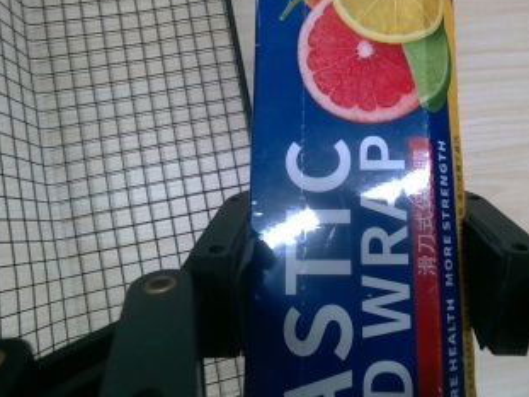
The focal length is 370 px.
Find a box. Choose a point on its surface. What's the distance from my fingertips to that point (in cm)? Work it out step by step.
Where the fingertips would meet: at (348, 217), depth ~ 11.4 cm
Box: at (359, 324), depth ~ 7.8 cm
Ahead = object depth - fingertip depth = 7.8 - 11.4 = -3.6 cm
Right of the fingertips ~ 0.0 cm
Down from the fingertips ~ 2.0 cm
Straight-line distance = sqrt(ahead**2 + right**2 + down**2) = sqrt((-3.6)**2 + 0.0**2 + 2.0**2) = 4.1 cm
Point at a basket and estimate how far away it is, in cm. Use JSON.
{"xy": [102, 97], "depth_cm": 26.3}
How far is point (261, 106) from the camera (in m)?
0.087
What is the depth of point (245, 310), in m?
0.079
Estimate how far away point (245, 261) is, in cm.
7.8
